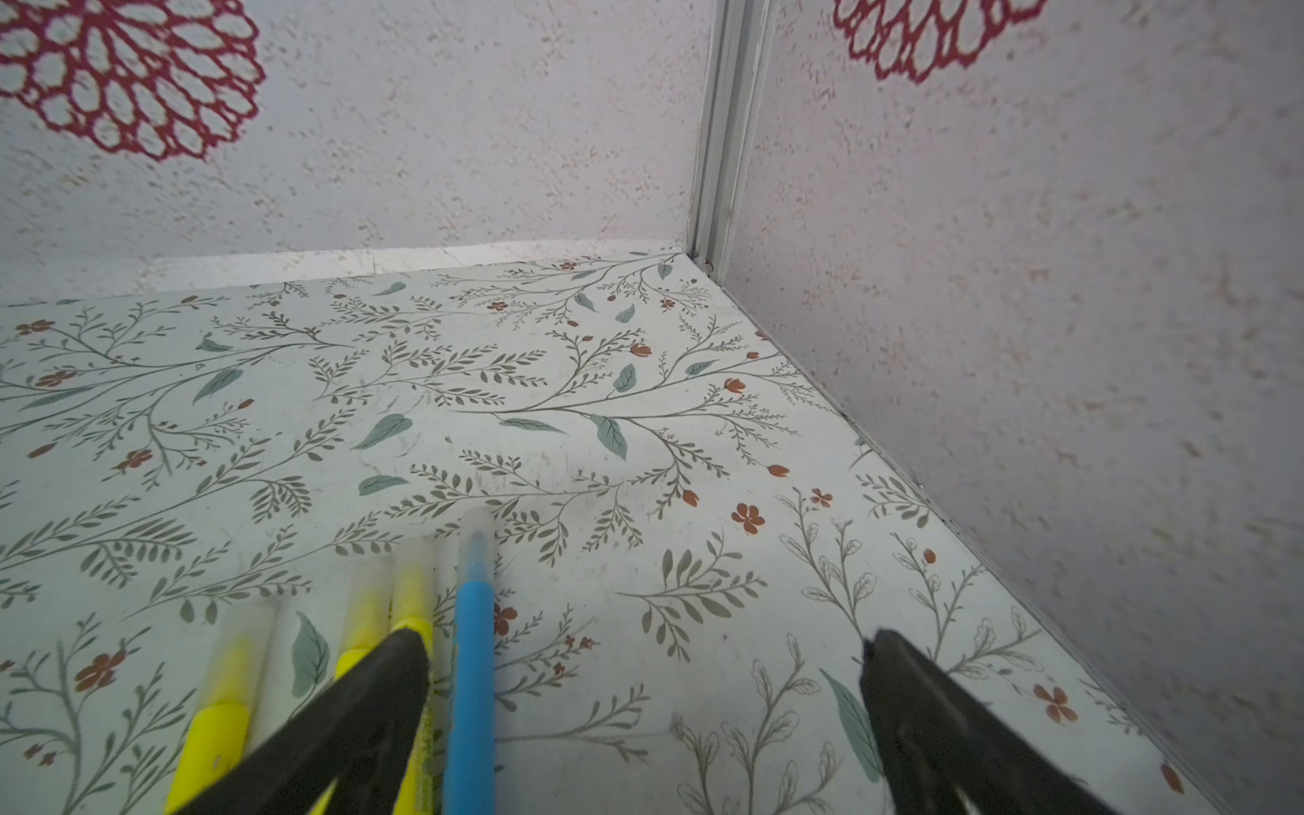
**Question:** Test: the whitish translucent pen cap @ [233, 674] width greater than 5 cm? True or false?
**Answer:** false

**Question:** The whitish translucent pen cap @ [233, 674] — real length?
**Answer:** about 3.6 cm

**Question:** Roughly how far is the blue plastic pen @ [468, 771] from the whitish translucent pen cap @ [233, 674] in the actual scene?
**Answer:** about 9.3 cm

